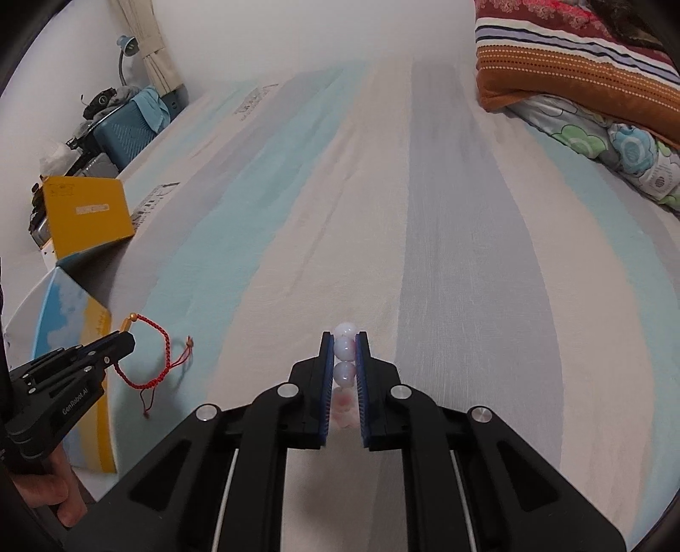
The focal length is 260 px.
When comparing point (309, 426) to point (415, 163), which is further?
point (415, 163)

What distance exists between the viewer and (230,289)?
0.835 ft

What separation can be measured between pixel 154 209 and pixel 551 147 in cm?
85.2

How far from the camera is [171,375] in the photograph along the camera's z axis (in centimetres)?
20.1

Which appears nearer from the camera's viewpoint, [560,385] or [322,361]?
[322,361]

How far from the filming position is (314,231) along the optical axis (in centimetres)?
29.2

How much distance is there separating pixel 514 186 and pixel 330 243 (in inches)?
10.95

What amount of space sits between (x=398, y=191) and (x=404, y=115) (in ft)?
0.977

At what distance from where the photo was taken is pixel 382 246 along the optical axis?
0.264 metres

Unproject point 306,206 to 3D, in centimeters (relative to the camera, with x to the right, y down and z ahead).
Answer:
(-5.3, -9.0, 32.5)

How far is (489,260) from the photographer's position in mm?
236

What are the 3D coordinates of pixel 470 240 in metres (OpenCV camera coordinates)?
(0.131, -0.038, 0.254)

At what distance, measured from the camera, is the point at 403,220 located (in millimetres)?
285

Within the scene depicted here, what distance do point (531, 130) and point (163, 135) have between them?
1186 mm

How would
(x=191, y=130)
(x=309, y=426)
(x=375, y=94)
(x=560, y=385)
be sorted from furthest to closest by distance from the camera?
(x=191, y=130) → (x=375, y=94) → (x=560, y=385) → (x=309, y=426)

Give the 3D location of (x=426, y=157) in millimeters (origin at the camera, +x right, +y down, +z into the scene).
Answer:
(124, -189, 370)

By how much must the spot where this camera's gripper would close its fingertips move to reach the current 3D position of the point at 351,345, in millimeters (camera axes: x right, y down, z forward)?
(1, -4, -9)

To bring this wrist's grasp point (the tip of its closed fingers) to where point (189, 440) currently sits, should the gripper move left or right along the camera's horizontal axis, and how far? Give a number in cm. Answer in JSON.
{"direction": "left", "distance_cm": 4.1}

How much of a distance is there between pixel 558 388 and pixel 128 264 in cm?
57.2

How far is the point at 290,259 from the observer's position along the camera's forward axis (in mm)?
270

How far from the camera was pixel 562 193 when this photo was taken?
0.952 ft

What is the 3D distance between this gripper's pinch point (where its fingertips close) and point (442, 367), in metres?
0.095

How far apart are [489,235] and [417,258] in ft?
0.305

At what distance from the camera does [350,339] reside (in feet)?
0.402

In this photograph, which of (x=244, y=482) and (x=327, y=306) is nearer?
(x=244, y=482)

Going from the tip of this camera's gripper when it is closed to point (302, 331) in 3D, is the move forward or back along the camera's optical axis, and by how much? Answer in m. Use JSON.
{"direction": "forward", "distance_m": 0.086}

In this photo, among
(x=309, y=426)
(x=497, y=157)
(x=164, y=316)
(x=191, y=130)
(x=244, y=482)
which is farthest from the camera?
(x=191, y=130)
